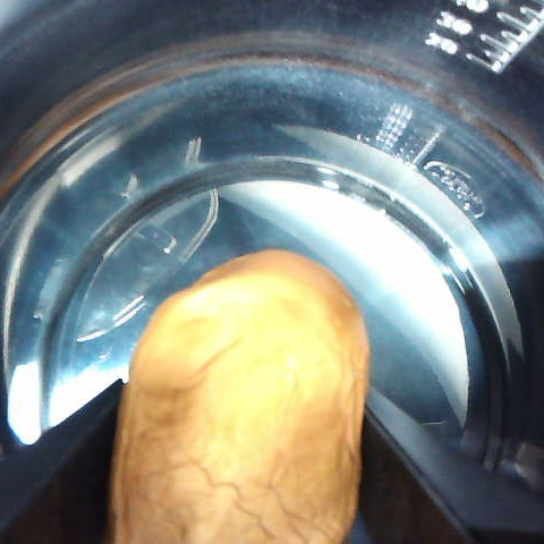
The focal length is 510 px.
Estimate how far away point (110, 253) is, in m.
0.168
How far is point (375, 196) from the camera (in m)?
0.158
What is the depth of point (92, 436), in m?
0.087
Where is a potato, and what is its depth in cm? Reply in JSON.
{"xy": [238, 444], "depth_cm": 7.4}
